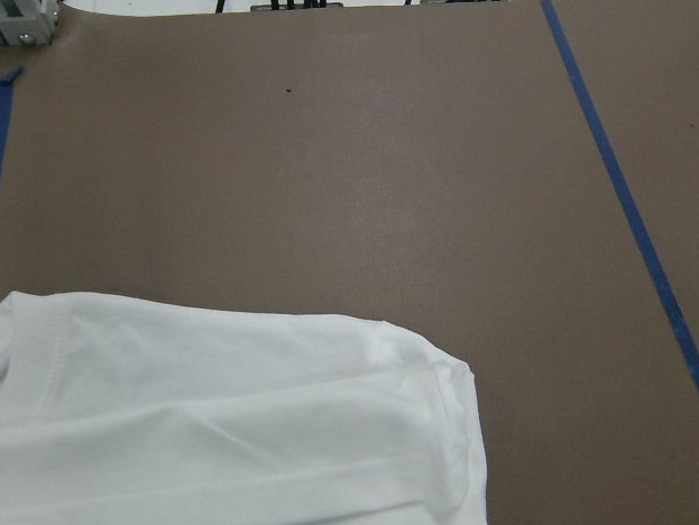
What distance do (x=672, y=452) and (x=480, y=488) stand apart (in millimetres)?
116

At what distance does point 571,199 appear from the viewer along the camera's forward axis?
1.120 ft

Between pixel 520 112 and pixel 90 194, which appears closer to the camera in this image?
pixel 90 194

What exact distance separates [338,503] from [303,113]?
24.3 cm

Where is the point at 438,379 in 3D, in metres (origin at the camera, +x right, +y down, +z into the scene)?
(0.046, 0.061, 0.269)

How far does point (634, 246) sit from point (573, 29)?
0.192 meters

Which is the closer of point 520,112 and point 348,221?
point 348,221

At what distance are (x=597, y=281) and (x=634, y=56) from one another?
0.205 m

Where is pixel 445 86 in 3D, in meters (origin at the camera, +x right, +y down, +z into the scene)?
(0.070, -0.127, 0.374)

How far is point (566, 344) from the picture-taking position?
298 mm

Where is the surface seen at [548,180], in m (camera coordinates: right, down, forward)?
(0.133, -0.055, 0.346)

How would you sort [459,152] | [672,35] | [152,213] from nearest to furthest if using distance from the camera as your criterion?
[152,213] < [459,152] < [672,35]

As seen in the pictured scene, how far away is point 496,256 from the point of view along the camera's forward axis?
31.9 centimetres

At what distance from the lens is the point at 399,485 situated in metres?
0.256

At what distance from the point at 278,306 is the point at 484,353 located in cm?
11.9

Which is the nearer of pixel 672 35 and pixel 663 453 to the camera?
pixel 663 453

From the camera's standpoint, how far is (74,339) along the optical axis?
278mm

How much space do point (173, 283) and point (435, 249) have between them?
0.156 meters

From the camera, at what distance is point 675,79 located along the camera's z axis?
395 millimetres

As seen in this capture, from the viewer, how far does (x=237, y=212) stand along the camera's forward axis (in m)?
0.318

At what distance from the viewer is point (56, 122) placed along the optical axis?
336 millimetres

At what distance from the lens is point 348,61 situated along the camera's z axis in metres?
0.378

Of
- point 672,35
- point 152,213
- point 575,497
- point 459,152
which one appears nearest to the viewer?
point 575,497
